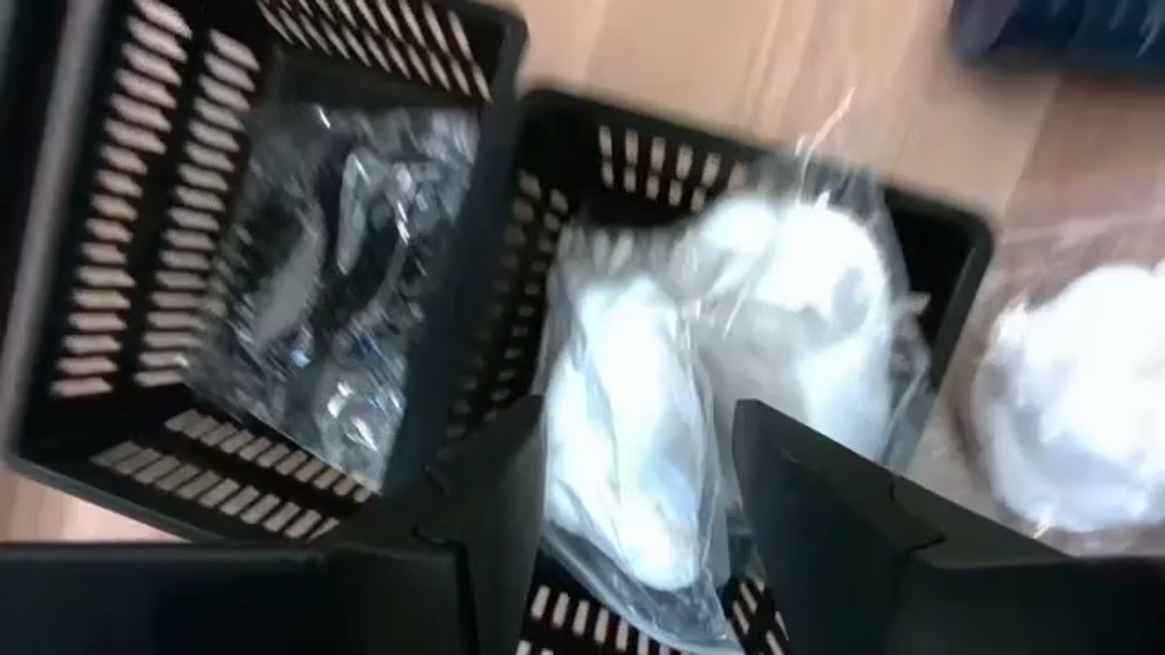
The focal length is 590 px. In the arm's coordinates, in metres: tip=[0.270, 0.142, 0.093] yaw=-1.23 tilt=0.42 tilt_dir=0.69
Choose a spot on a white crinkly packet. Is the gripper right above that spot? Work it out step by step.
White crinkly packet: at (630, 426)
Spot straight below the gripper: (646, 426)
Gap right in the picture ≈ -0.003 m
Gap up in the picture ≈ 0.000 m
Picture right, in the arm's axes = (cos(yaw), sin(yaw)) = (cos(-1.23), sin(-1.23)) = (0.334, -0.942)
Picture up, in the arm's axes = (-sin(yaw), cos(yaw)) = (0.942, 0.334)
Move = gap right · picture right + gap up · picture up = -0.003 · (0.334, -0.942) + 0.000 · (0.942, 0.334) = (-0.001, 0.003) m
Target = tip + move = (0.270, 0.142) + (-0.001, 0.003) = (0.269, 0.145) m
Length of the move = √((-0.001)² + 0.003²) = 0.003 m
Lined up (within 0.02 m)? 0.003 < 0.02, so yes
